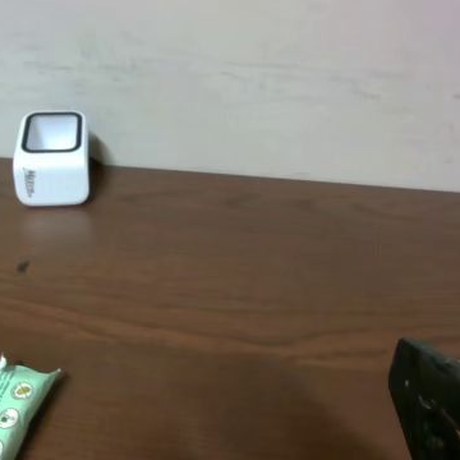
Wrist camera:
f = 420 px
Does the white barcode scanner fail to be farther from the camera than the mint packet at <12, 390>?
A: no
B: yes
A
If you had to nudge the white barcode scanner out of the gripper's reach, which direction, right or left, in the camera frame would you nudge it?
A: right
B: left
B
Moving the mint packet at <12, 390> away from the photo's centre by pulling: which side is the puller on, right or left?
A: left
B: right
A
If a marble started at the white barcode scanner and rolled straight toward the right edge of the photo, would it cross the photo's centre line?
A: no
B: yes
B
